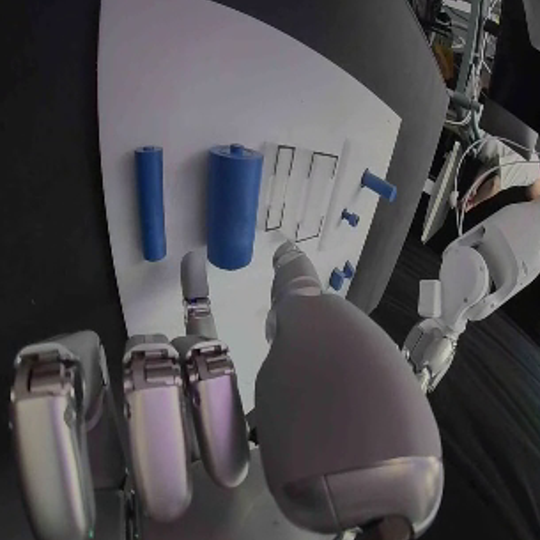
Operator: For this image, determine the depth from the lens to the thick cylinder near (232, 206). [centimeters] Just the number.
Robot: 13.5
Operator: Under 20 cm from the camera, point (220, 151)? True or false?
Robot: true
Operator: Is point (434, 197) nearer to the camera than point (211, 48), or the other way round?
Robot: point (211, 48)
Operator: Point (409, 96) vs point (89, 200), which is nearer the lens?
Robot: point (89, 200)
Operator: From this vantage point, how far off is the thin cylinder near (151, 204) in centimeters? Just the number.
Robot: 11.6
